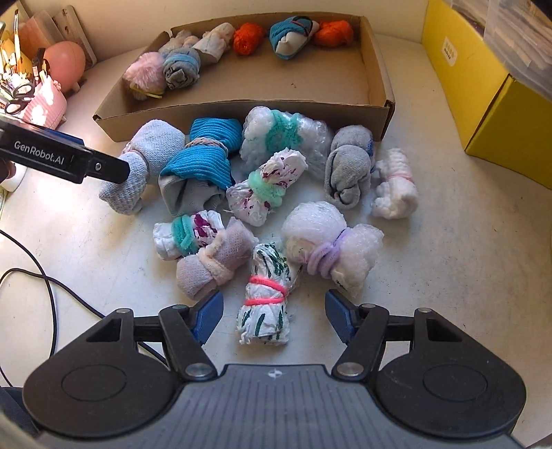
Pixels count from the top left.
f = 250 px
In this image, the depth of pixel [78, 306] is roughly 20 centimeters.
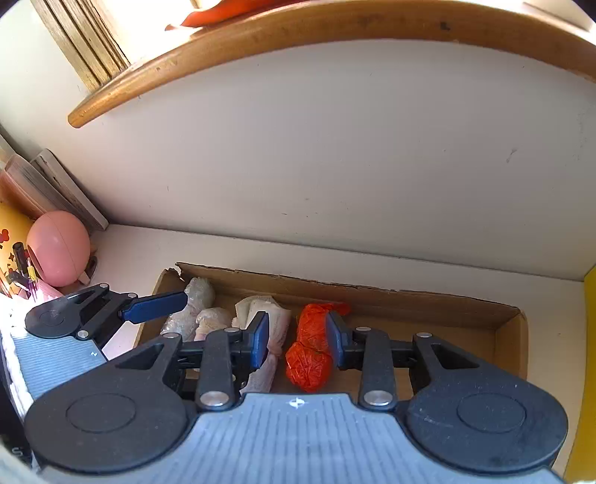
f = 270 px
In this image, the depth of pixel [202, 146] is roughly 20 centimeters.
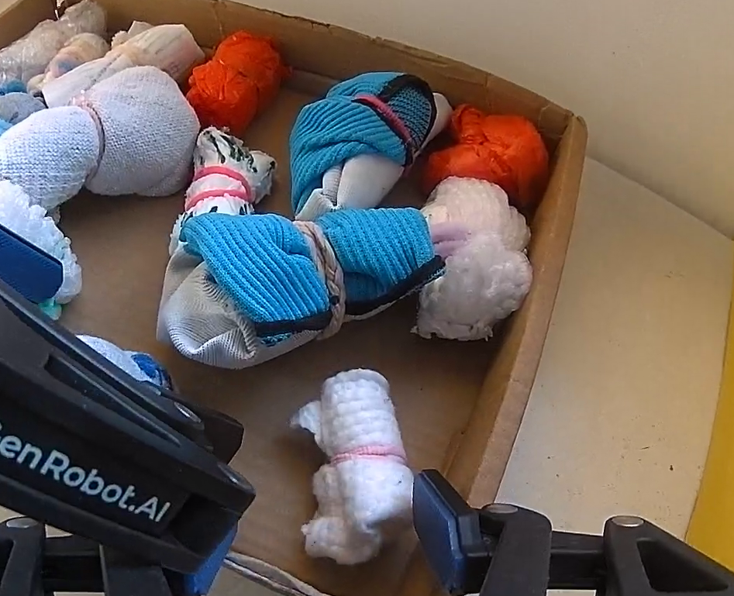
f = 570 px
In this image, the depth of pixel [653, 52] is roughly 24 centimeters.
